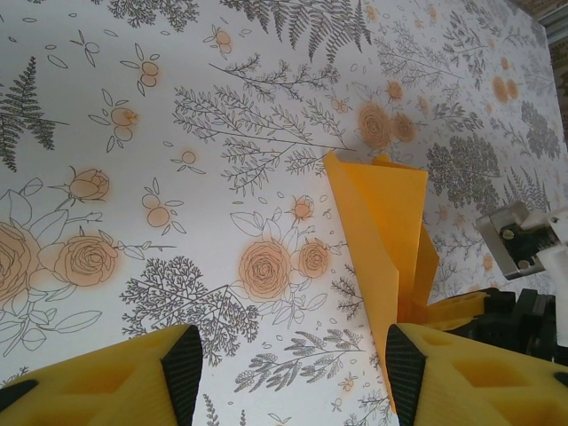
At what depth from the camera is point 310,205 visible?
0.26 meters

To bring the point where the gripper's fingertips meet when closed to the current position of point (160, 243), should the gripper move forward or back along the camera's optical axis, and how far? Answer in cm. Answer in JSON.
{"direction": "forward", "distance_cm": 10.6}

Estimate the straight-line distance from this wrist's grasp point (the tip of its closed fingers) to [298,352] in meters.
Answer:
0.16

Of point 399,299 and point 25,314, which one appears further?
point 399,299

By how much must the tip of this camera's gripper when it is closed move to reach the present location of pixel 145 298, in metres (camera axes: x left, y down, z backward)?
(0.080, 0.013, -0.098)

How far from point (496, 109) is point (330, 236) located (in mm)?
353

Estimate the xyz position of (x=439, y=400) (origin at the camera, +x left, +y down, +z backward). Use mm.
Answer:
(-28, 34, -62)

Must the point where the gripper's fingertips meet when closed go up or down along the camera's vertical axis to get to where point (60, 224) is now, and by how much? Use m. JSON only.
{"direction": "up", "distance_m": 0.029}

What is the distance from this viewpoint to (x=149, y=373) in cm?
6.5

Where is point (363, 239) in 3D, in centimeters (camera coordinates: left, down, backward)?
(-5.7, 1.9, -25.8)

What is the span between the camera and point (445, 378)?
6.2 cm

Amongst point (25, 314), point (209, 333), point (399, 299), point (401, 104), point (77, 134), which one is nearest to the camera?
point (25, 314)

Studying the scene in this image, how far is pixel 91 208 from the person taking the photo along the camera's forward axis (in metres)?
0.18

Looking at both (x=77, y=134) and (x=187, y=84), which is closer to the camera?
(x=77, y=134)

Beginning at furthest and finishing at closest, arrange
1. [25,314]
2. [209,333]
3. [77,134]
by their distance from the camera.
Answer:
[209,333]
[77,134]
[25,314]

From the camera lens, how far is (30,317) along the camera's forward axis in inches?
6.40

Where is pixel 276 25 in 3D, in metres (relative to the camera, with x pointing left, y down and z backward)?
(0.008, -0.149, -0.273)

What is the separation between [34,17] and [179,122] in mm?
89

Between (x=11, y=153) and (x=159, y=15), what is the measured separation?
0.12 meters

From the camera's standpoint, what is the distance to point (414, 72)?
1.212 feet

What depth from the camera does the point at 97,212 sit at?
18.4 cm

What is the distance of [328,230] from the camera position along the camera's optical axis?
0.27m

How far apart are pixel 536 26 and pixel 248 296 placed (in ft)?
2.30

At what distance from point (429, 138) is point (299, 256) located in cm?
21.4

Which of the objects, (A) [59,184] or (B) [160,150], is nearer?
(A) [59,184]

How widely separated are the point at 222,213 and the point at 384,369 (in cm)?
18.3

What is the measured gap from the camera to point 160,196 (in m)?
0.20
